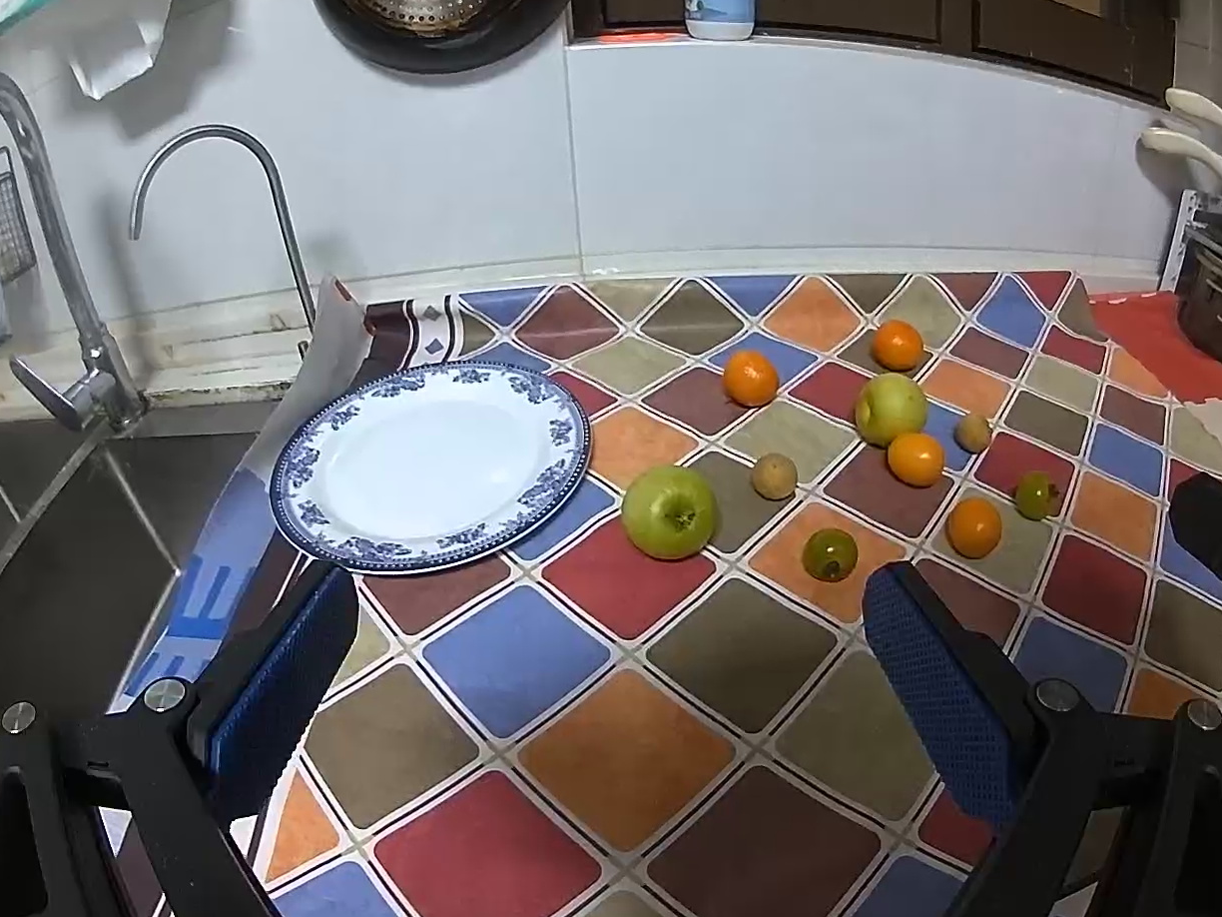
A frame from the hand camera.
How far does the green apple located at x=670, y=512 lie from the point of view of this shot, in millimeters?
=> 304
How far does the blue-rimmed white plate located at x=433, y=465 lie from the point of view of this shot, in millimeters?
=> 398
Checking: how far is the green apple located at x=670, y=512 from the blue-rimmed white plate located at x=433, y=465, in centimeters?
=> 17.6
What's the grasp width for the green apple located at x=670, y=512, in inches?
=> 2.0
